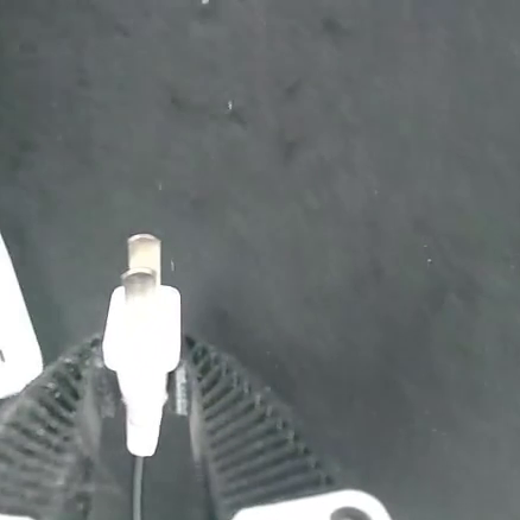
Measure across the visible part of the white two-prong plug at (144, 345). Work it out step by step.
True span ≈ 1.7 cm
Edges: (103, 338), (179, 351)
Apparent span = √((179 - 103)² + (351 - 338)²) = 77 px
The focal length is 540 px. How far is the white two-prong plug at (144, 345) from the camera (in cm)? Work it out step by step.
Distance = focal length · true span / apparent span = 540 · 1.7 / 77 = 11.9 cm
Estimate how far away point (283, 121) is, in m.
0.173
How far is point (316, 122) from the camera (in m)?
0.176
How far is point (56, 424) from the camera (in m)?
0.096
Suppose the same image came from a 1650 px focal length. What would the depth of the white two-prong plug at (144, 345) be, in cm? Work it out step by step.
Distance = focal length · true span / apparent span = 1650 · 1.7 / 77 = 36.4 cm
